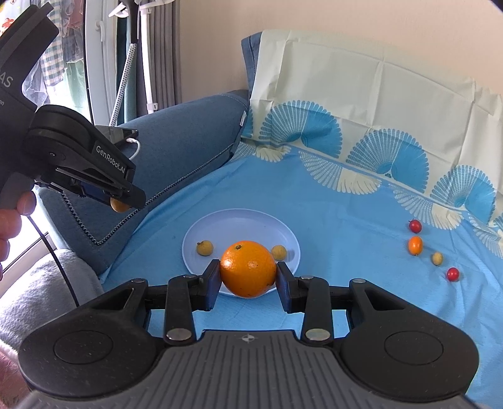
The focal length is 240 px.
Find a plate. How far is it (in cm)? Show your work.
Location: (224, 227)
Edges: (182, 242), (297, 240)
Apparent span = √((297 − 182)² + (242 − 240)²) = 115 px
Real span ≈ 19.8 cm
Distance = focal length × real span / apparent span = 240 × 19.8 / 115 = 41.3 cm
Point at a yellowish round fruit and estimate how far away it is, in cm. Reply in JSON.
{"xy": [205, 247], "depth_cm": 37.9}
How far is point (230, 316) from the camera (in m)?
0.307
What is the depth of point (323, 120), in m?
0.636
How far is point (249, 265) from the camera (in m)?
0.122
